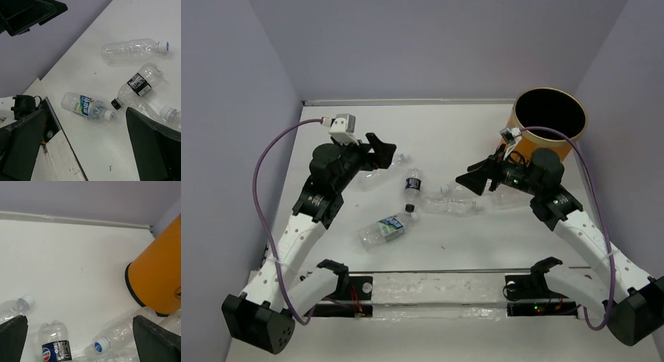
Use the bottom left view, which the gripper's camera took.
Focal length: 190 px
Straight-line range from the fingertips to the white-capped bottle at (3, 316): 32 cm.
